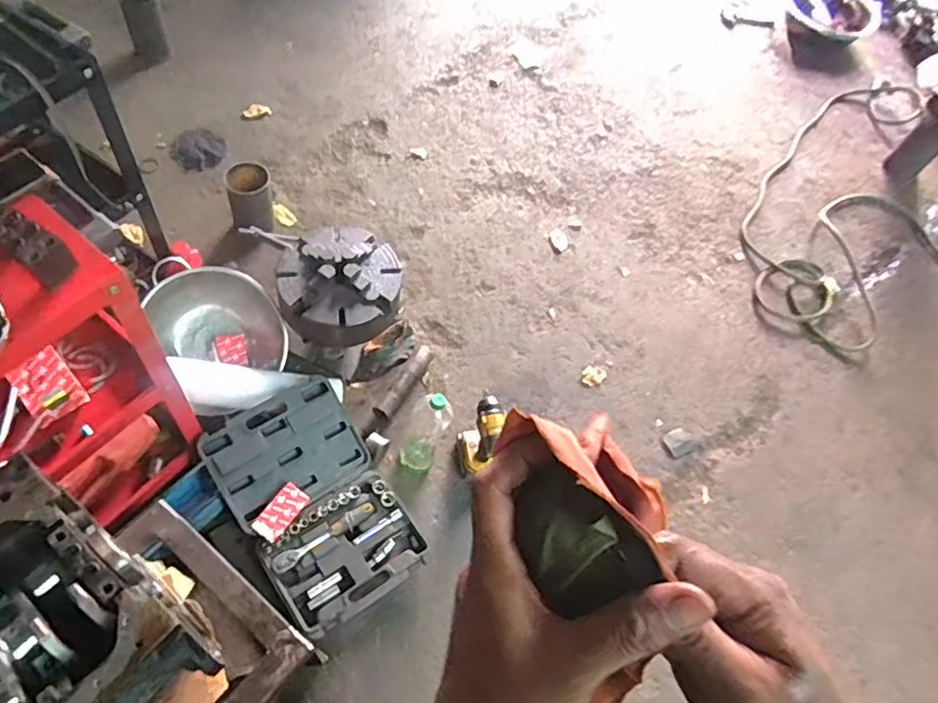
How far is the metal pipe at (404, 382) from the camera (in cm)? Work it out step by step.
Opposite edges: (430, 347), (380, 418)
Real size ≈ 22.4 cm
Apparent size = √((430 - 380)² + (418 - 347)²) = 87 px
Focal length ≈ 620 px
Depth = focal length · real size / apparent size = 620 · 22.4 / 87 = 159.6 cm
